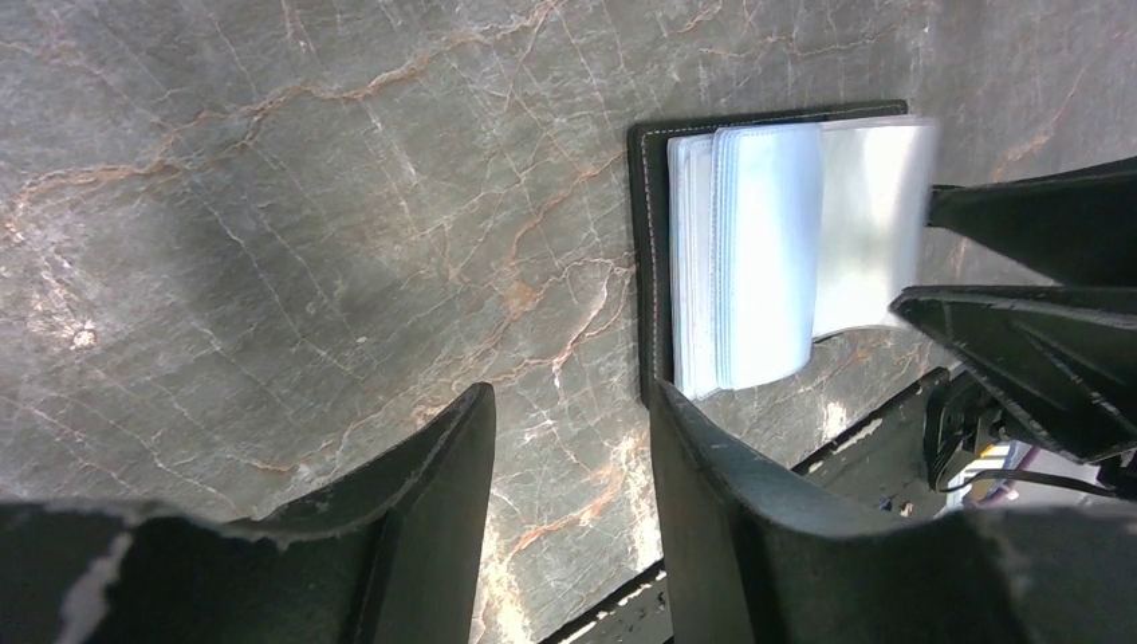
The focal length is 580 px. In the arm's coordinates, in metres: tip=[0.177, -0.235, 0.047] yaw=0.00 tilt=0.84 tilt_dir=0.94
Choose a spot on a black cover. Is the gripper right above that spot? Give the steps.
Black cover: at (649, 134)
Spot straight below the gripper: (500, 358)
Error right in the image ≈ 0.054 m
Error up in the image ≈ 0.068 m
Image right, in the arm's axes = (cos(yaw), sin(yaw)) = (cos(0.00), sin(0.00)) = (1.000, 0.000)
Image up, in the arm's axes = (-sin(yaw), cos(yaw)) = (0.000, 1.000)
Move = error right * image right + error up * image up = 0.054 * (1.000, 0.000) + 0.068 * (0.000, 1.000) = (0.054, 0.068) m
Target = tip + move = (0.177, -0.235) + (0.054, 0.068) = (0.231, -0.167) m
Length of the move = sqrt(0.054^2 + 0.068^2) = 0.087 m
Lined up (within 0.02 m)? 0.087 >= 0.02, so no
